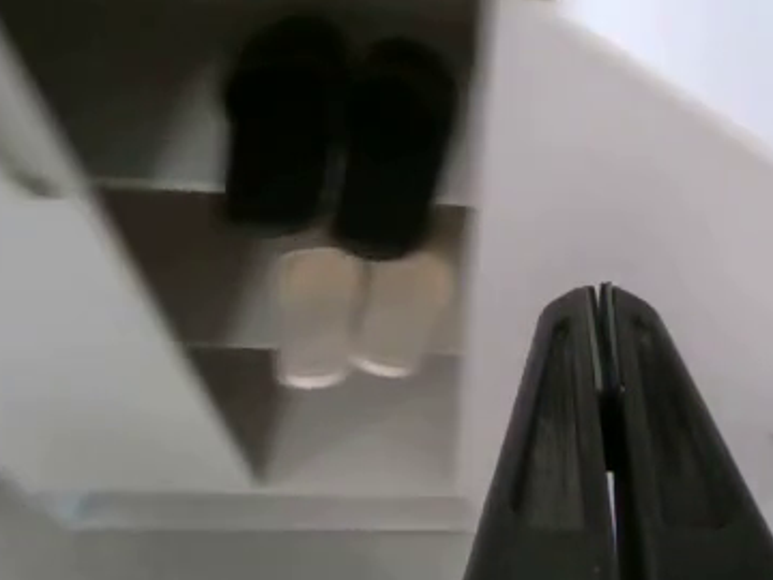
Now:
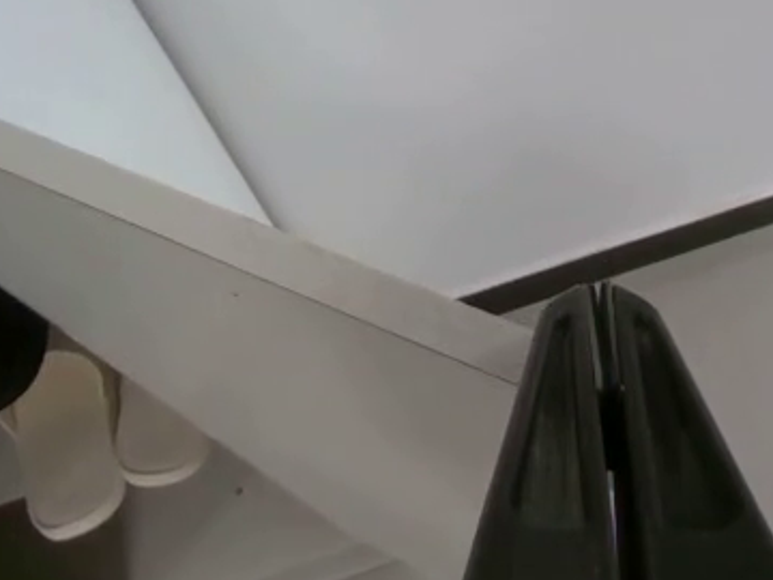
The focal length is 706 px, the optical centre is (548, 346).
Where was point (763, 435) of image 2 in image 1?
out of view
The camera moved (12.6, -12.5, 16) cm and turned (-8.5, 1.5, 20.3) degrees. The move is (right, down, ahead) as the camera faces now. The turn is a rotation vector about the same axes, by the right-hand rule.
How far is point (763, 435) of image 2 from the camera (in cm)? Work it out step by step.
Match in image 1: out of view, so can't triangulate
Depth by eye: about 89.9 cm
